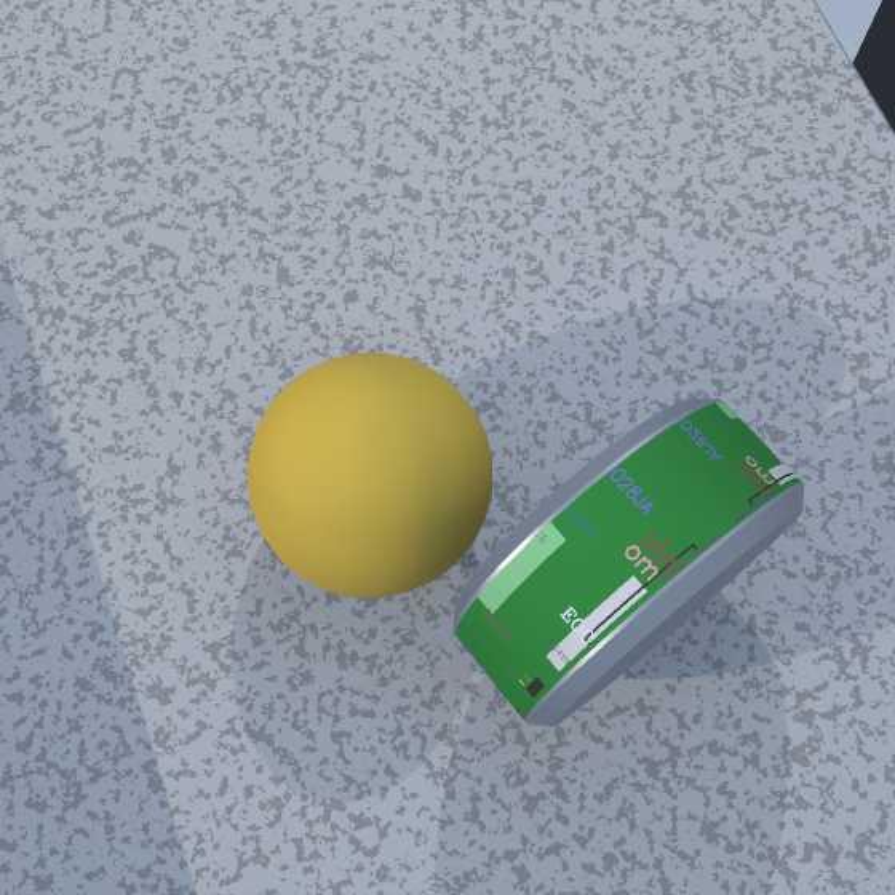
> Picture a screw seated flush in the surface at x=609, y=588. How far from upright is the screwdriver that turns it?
Roughly 25°
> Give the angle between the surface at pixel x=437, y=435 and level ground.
Roughly 36°
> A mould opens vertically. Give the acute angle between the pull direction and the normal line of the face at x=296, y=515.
Roughly 49°
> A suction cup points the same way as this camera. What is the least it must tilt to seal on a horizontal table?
Roughly 19°
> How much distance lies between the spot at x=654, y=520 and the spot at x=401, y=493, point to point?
Roughly 6.2 cm
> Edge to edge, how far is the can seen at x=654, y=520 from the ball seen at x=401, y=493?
Roughly 1.1 cm
